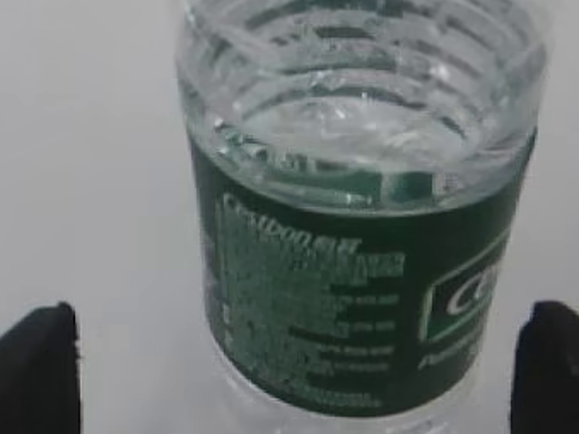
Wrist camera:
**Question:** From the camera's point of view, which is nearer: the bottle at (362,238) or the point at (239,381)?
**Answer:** bottle at (362,238)

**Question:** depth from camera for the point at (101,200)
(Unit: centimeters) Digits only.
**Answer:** 24

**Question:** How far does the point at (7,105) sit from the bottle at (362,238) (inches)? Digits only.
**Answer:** 7

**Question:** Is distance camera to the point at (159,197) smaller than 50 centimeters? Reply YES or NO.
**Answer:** YES.

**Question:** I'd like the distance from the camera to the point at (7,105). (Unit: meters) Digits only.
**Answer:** 0.27

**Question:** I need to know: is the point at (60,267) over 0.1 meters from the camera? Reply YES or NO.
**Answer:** YES.

